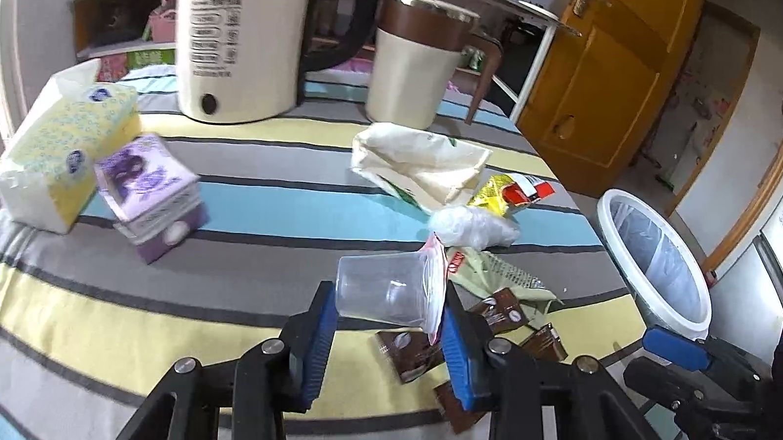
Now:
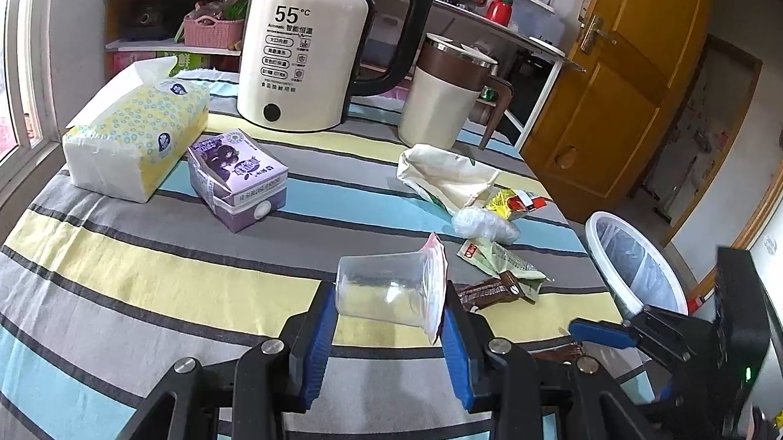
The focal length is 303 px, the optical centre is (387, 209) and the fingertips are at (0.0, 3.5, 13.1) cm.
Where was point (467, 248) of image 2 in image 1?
[452, 258]
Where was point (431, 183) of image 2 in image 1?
[401, 173]
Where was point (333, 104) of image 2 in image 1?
[281, 84]
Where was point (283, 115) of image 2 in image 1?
[222, 105]
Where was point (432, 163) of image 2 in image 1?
[398, 148]
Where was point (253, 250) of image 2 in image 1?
[166, 288]
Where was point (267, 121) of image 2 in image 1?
[206, 115]
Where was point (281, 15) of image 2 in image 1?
out of view
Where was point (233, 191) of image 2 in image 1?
[130, 217]
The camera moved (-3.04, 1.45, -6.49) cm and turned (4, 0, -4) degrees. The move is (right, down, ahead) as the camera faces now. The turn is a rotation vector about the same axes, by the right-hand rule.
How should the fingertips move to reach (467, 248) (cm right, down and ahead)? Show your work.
Same point in image 1: (452, 258)
Lens distortion: small
Without the rotation = (452, 258) rotated by (-4, 0, 4) degrees = (449, 284)
Shift in y = 284 - 248 = 36 px
Pixels from centre = 284 - 209 = 75 px
Depth = (focal length · move down - pixels from centre · move ahead) / shift = (303 · 1.45 - 75 · (-6.49)) / 36 = (439.35 - (-486.75)) / 36 = 926.1 / 36 = 25.7 cm
Right of the camera ≈ 7.0 cm
Down from the camera ≈ 3.4 cm
Offset = (right, down, depth) - fingertips = (7.0, 3.4, 25.7) - (0.0, 3.5, 13.1) = (7.0, -0.1, 12.6) cm
Would closing now pinch that exact spot? no
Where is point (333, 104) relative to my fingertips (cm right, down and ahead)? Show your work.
Same point in image 1: (281, 84)
Lens distortion: too large to triangulate
Depth ≈ 32.9 cm
Right of the camera ≈ -6.2 cm
Down from the camera ≈ -12.0 cm
Offset = (right, down, depth) - fingertips = (-6.2, -12.0, 32.9) - (0.0, 3.5, 13.1) = (-6.2, -15.5, 19.8) cm
Would closing now pinch that exact spot? no
